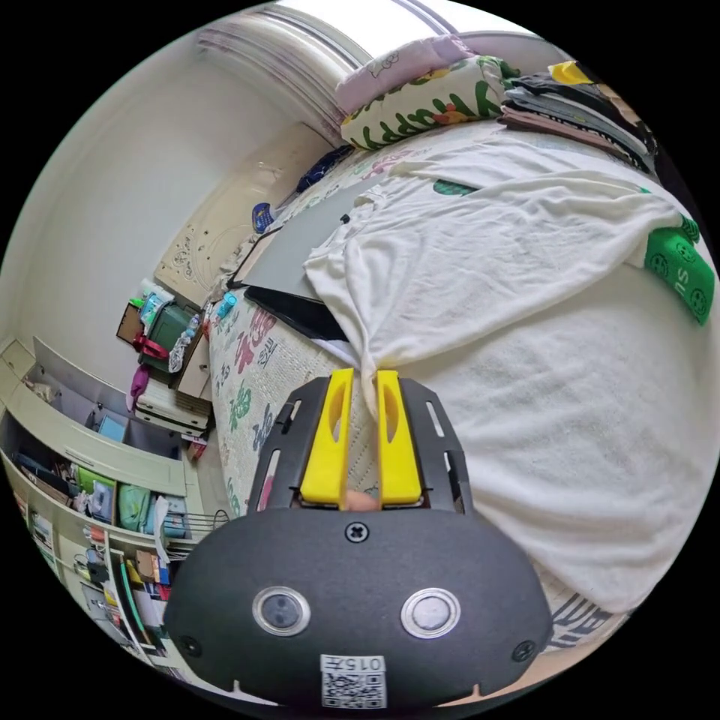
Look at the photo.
Along the viewing direction, how far away is the spot at pixel <493, 349>? Tell me briefly.
=> About 27.7 cm from the camera.
Along the viewing direction, how far away is the spot at pixel <287, 316>? Tell me briefly.
=> About 73.1 cm from the camera.
Along the viewing direction, how far away is the spot at pixel <245, 462>? Tell me briefly.
=> About 58.1 cm from the camera.
